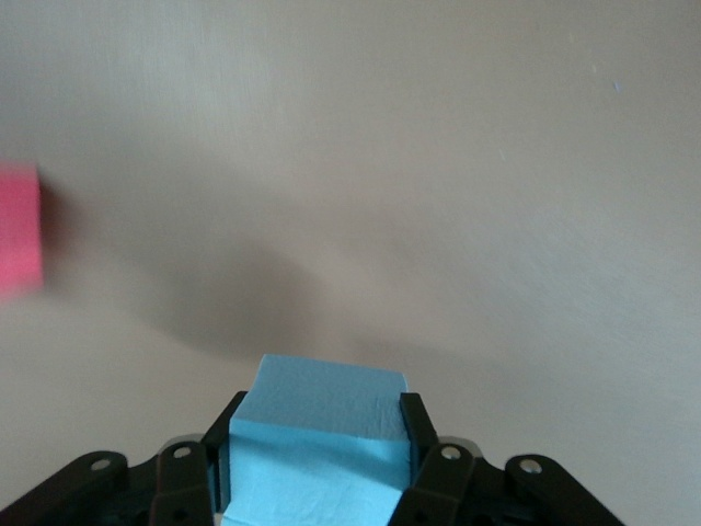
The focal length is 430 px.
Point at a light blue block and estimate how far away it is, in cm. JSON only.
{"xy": [320, 443], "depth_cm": 12.3}
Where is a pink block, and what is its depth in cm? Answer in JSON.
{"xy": [20, 246], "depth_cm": 22.7}
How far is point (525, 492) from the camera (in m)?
0.098
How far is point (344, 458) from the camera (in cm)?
12.3
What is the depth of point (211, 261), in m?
0.248
